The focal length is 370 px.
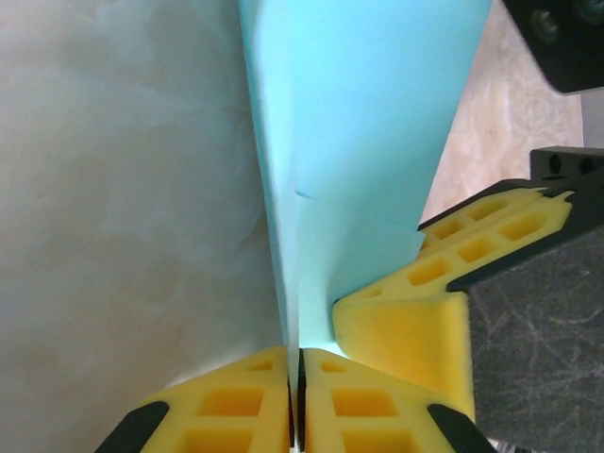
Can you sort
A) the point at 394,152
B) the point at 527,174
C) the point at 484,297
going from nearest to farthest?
the point at 484,297, the point at 394,152, the point at 527,174

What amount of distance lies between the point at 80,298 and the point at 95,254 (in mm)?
10

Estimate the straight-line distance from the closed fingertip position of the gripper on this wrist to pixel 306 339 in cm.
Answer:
1.3

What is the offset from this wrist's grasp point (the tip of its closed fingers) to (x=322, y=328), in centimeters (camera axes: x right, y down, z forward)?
(0.7, -0.6, 1.3)

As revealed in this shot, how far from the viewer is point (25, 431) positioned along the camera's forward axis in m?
0.08

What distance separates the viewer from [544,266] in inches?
2.86

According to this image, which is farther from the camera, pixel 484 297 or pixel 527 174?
pixel 527 174

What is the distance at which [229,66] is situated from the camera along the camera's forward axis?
10.7cm

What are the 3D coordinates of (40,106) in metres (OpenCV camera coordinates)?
(-0.053, -0.026, 0.076)

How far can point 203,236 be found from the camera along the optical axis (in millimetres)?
102

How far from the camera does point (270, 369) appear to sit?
0.08 m

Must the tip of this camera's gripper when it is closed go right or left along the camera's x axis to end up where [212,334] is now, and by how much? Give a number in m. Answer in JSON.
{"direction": "left", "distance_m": 0.024}

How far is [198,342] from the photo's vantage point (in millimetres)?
102

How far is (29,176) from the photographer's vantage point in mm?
75

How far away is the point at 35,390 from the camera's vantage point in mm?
77

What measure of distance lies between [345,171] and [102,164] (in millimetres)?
59

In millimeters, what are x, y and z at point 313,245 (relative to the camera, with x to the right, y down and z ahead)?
(5, 4, 100)

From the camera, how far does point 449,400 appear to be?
3.23 inches

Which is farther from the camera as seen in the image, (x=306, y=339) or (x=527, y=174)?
(x=527, y=174)

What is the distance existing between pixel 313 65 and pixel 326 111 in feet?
0.04

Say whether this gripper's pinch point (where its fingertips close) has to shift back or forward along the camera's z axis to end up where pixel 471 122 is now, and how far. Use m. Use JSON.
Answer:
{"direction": "forward", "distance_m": 0.128}

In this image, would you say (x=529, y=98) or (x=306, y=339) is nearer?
(x=306, y=339)

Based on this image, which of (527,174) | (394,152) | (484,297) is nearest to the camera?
(484,297)

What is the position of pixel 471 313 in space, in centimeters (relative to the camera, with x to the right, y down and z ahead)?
(3.6, 1.7, 7.6)

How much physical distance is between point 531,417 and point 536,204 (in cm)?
5.0

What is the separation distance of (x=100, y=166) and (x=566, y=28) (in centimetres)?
12.8

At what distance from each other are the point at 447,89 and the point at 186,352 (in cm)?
9.6
